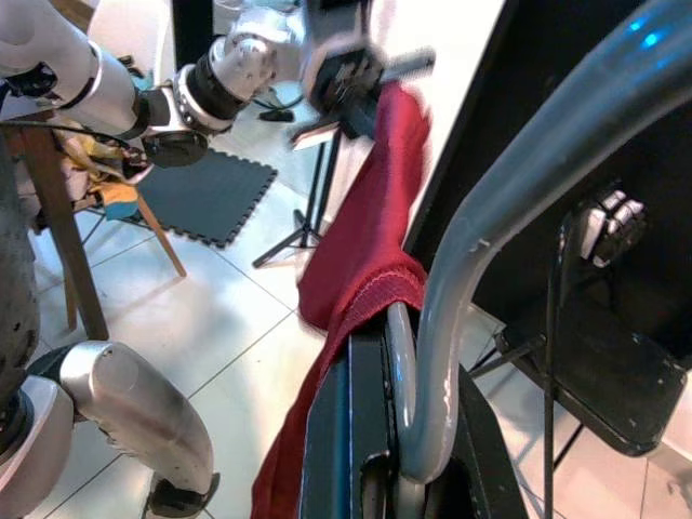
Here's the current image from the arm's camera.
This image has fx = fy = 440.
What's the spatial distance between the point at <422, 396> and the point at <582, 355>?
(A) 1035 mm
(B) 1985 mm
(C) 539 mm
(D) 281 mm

A

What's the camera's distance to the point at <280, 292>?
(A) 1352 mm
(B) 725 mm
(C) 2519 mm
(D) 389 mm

A

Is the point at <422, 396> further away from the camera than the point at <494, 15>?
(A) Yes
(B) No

B

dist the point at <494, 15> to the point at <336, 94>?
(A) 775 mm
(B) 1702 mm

A

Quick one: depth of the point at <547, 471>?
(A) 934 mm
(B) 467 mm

A

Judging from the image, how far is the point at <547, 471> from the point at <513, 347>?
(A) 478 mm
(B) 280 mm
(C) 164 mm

B

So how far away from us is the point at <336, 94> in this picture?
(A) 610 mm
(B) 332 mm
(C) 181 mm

B

